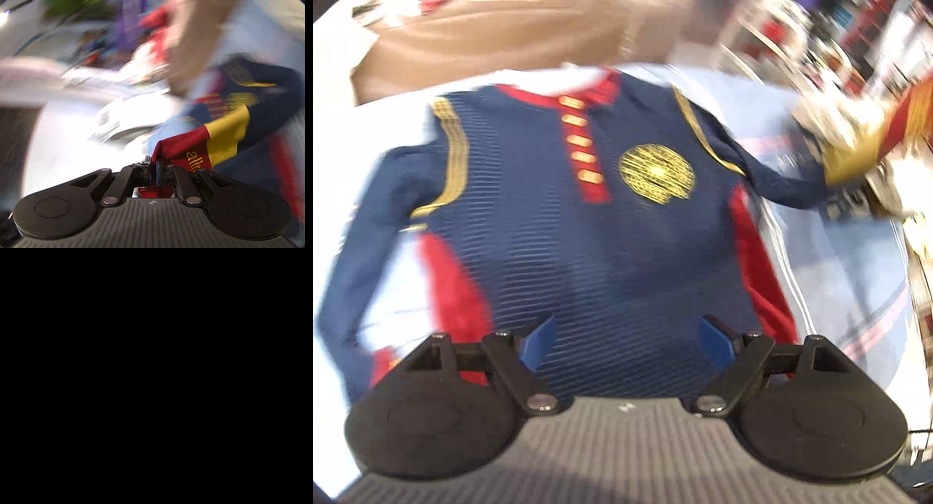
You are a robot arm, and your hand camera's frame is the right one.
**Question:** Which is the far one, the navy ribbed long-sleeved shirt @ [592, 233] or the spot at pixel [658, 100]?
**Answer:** spot at pixel [658, 100]

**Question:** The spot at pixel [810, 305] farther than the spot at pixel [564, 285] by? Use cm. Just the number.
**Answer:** 8.5

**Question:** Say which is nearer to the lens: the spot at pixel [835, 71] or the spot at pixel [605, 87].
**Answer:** spot at pixel [605, 87]

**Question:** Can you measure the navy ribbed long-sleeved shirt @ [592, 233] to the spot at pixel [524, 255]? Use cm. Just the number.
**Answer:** 6.3

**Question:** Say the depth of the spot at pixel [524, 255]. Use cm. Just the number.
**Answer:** 23.2

